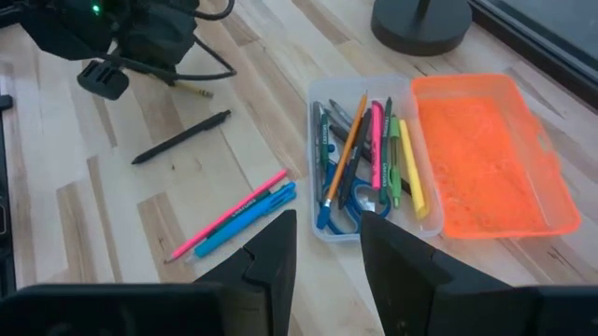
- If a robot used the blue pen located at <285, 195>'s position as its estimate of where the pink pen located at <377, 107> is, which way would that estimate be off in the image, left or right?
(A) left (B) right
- A
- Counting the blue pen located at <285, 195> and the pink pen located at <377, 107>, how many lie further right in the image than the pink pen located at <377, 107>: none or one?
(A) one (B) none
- B
